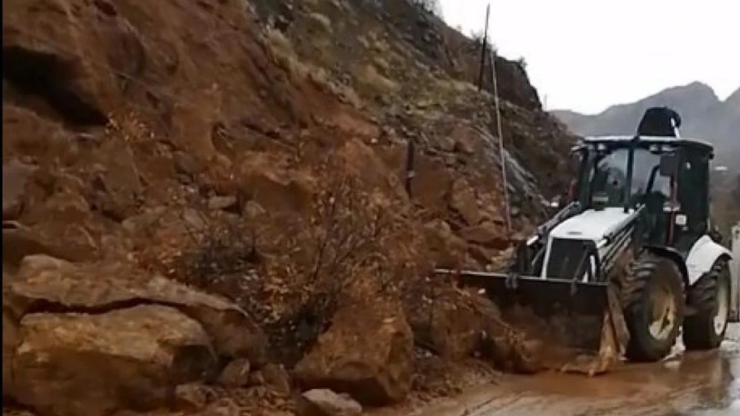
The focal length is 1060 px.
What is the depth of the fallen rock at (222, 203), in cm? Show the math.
Edges: (207, 202), (235, 202)
Real size ≈ 31.0 cm
Size in the image = 235 - 207 = 28 px
Depth = focal length × real size / size in the image = 1060 × 31.0 / 28 = 1173.6 cm
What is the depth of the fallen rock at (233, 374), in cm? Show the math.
Edges: (216, 379), (248, 379)
Real size ≈ 25.0 cm
Size in the image = 248 - 216 = 32 px
Depth = focal length × real size / size in the image = 1060 × 25.0 / 32 = 828.1 cm
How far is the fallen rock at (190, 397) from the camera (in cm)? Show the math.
Edges: (174, 397), (207, 397)
Real size ≈ 24.6 cm
Size in the image = 207 - 174 = 33 px
Depth = focal length × real size / size in the image = 1060 × 24.6 / 33 = 790.2 cm
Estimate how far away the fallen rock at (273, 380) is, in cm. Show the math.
Edges: (279, 363), (279, 393)
Real size ≈ 24.2 cm
Size in the image = 393 - 363 = 30 px
Depth = focal length × real size / size in the image = 1060 × 24.2 / 30 = 855.1 cm
